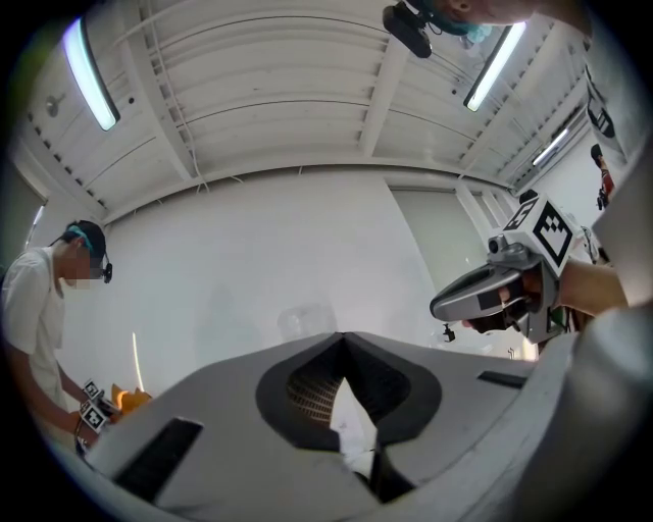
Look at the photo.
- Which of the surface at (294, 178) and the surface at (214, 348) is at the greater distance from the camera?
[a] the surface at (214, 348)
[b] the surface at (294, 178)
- b
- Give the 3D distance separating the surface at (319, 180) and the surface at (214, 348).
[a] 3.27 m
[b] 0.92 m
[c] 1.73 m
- c
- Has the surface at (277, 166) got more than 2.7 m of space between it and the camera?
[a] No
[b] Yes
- a
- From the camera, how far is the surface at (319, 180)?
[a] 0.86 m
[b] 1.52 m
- b
